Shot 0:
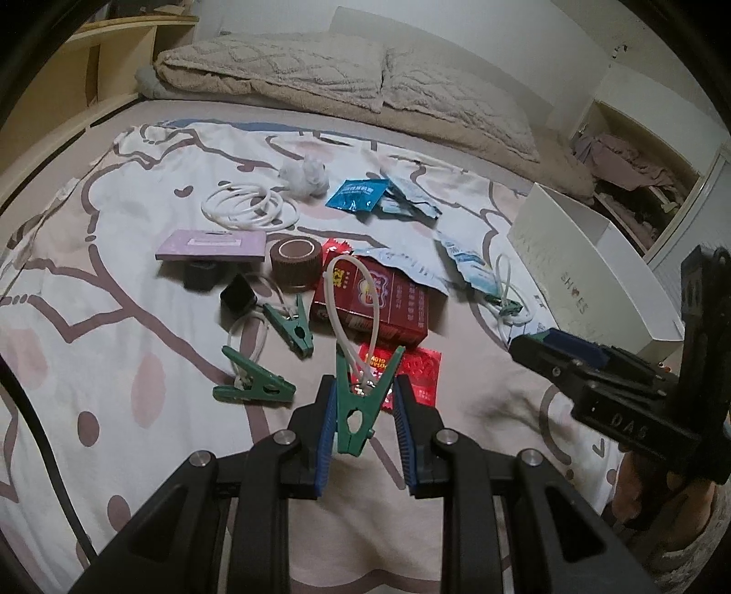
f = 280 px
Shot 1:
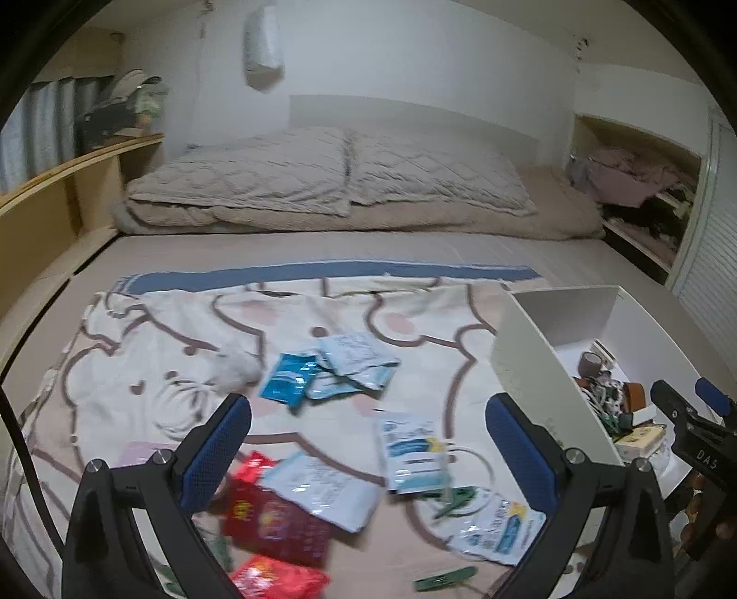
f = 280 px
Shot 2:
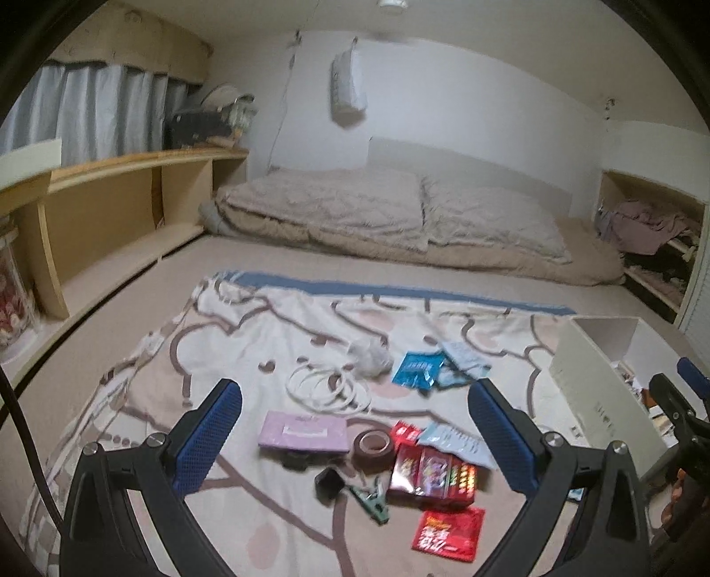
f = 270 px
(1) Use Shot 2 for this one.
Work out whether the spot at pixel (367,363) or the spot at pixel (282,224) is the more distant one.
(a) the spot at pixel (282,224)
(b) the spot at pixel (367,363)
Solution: a
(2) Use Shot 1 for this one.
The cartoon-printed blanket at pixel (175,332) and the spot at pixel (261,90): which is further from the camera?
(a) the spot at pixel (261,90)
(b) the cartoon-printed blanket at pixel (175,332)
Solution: a
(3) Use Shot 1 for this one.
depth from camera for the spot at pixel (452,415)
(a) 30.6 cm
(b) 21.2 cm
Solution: a
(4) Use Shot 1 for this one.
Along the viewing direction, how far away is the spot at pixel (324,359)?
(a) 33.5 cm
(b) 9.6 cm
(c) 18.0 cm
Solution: a
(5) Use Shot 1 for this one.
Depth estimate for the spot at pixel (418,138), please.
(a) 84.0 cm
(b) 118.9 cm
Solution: a
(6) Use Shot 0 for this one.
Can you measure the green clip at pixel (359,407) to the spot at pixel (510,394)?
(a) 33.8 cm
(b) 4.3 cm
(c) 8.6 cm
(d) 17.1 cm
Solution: d
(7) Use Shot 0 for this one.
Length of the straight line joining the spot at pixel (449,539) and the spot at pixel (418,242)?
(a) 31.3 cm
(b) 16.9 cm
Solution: a
